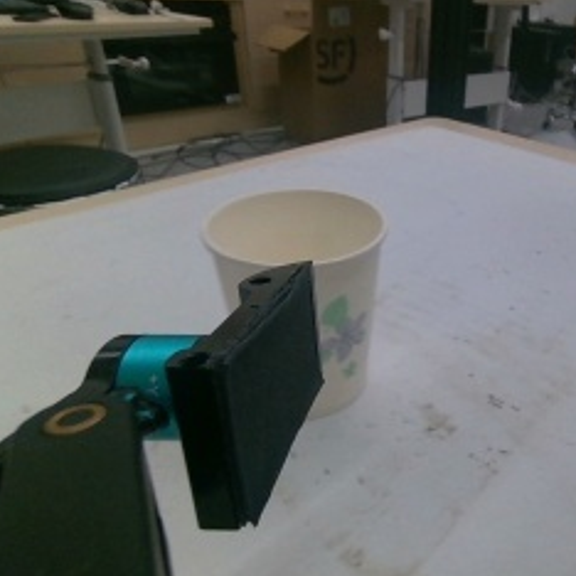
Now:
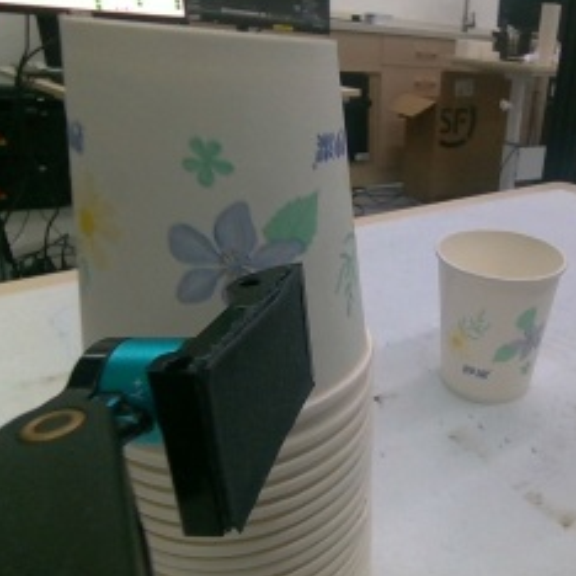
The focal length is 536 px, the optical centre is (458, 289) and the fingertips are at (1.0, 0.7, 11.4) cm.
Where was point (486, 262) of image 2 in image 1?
[278, 241]
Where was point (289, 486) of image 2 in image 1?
out of view
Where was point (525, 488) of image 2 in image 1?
[342, 543]
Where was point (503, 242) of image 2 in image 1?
[308, 209]
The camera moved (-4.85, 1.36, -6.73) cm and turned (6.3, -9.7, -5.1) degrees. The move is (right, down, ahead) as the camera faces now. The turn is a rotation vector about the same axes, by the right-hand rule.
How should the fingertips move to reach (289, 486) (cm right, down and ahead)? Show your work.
In image 1: out of view, so can't triangulate
Depth ~ 12.8 cm
Right of the camera = (x - centre x) * depth / focal length = (289 - 458) * 12.8 / 536 = -4.0 cm
Down from the camera = (y - centre y) * depth / focal length = (486 - 289) * 12.8 / 536 = 4.7 cm
Offset = (right, down, depth) - fingertips = (-4.0, 4.7, 12.8) - (1.0, 0.7, 11.4) = (-5.0, 4.0, 1.4) cm
Between the fingers? no
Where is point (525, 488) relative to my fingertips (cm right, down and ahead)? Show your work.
In image 1: (342, 543)
Lens distortion: small
Corrected for the turn = (342, 543) rotated by (-6.3, 9.7, 5.1) degrees = (405, 604)
Parallax in x = 405 - 525 = -120 px
Pixels from centre = 405 - 458 = -53 px
Depth = (focal length * move right - pixels from centre * move ahead) / parallax = (536 * (-4.85) - (-53) * (-6.73)) / (-120) = (-2599.6 - 356.69) / (-120) = -2956.29 / (-120) = 24.6 cm
Right of the camera = (x - centre x) * depth / focal length = (525 - 458) * 24.6 / 536 = 3.1 cm
Down from the camera = (y - centre y) * depth / focal length = (488 - 289) * 24.6 / 536 = 9.1 cm
Offset = (right, down, depth) - fingertips = (3.1, 9.1, 24.6) - (1.0, 0.7, 11.4) = (2.1, 8.4, 13.2) cm
Between the fingers? no
